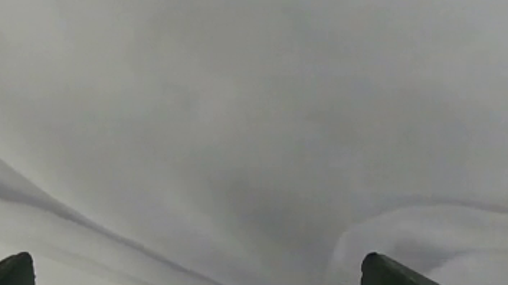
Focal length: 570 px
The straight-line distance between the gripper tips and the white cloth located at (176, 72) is 0.073 meters.
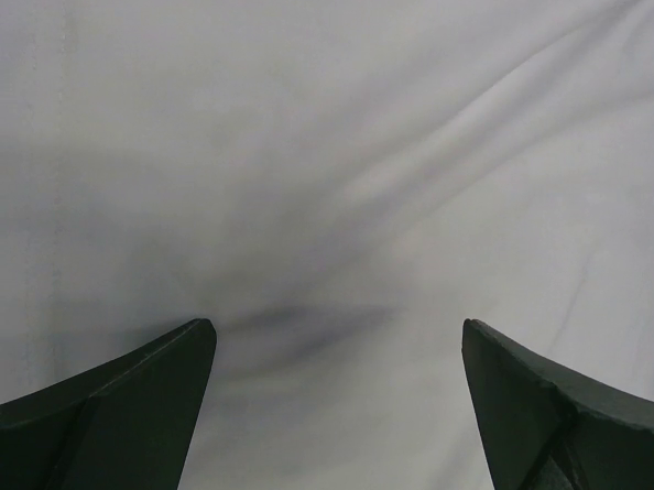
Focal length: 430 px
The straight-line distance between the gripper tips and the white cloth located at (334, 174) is 0.058 meters.
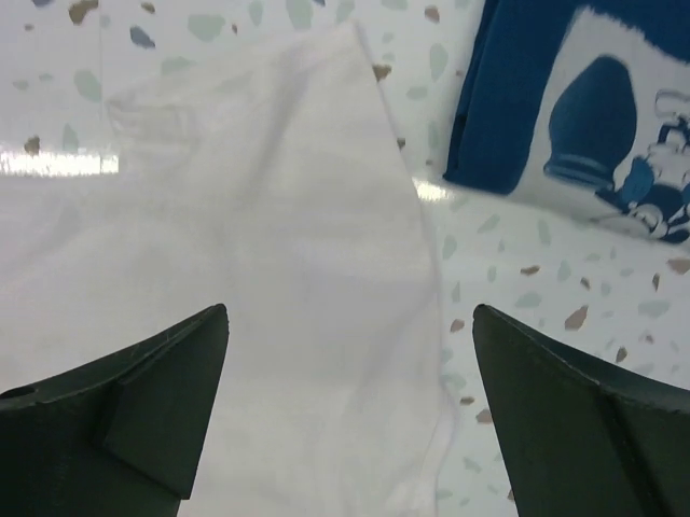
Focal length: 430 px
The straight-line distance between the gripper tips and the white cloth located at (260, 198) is 0.148 meters.
